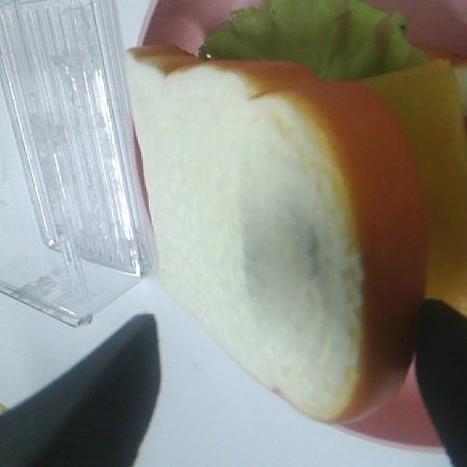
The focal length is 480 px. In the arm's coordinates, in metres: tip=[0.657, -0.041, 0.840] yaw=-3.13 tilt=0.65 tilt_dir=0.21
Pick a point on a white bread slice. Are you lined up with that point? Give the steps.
White bread slice: at (285, 199)
Going straight down, the gripper lands at: (278, 342)
Error right in the picture ≈ 0.001 m
Error up in the picture ≈ 0.040 m
Picture right, in the arm's axes = (cos(yaw), sin(yaw)) = (cos(-3.13), sin(-3.13)) = (-1.000, -0.012)
Picture up, in the arm's axes = (-sin(yaw), cos(yaw)) = (0.012, -1.000)
Move = error right × picture right + error up × picture up = 0.001 × (-1.000, -0.012) + 0.040 × (0.012, -1.000) = (-0.001, -0.040) m
Target = tip + move = (0.657, -0.041) + (-0.001, -0.040) = (0.656, -0.081) m
Length of the move = √((-0.001)² + (-0.040)²) = 0.040 m
Lined up (within 0.02 m)? 0.040 ≥ 0.02, so no
